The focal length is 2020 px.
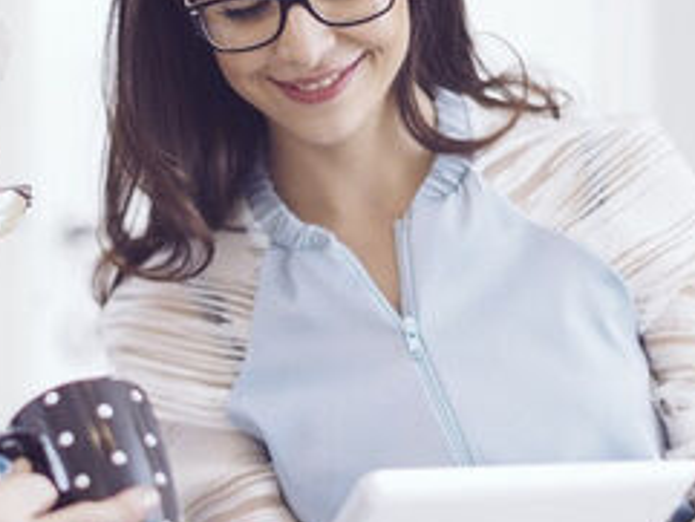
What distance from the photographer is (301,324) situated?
1551 mm

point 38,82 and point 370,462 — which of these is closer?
point 370,462

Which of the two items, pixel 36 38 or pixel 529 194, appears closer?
pixel 529 194

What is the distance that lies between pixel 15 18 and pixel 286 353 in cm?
187

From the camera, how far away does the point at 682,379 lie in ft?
5.08

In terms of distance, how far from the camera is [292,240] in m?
1.57

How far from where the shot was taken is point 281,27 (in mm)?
1438

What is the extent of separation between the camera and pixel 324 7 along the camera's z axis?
4.75 ft

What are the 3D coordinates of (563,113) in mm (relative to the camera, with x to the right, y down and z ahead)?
(173, -118, 1642)

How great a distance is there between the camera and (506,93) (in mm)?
1636

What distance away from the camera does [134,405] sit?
1.05m

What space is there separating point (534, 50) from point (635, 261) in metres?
1.89

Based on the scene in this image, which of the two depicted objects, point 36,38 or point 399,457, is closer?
point 399,457

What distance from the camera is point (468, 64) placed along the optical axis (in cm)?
164

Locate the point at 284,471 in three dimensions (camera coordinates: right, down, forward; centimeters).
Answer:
(-5, 16, 153)

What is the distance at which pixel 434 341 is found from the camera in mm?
1526

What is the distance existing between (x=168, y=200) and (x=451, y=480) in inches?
24.1

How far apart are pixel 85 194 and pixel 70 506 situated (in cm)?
231

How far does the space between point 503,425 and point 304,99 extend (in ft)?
0.92

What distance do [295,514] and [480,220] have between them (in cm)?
27

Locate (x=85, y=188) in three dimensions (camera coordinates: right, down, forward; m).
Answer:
(-0.43, -0.12, 3.29)
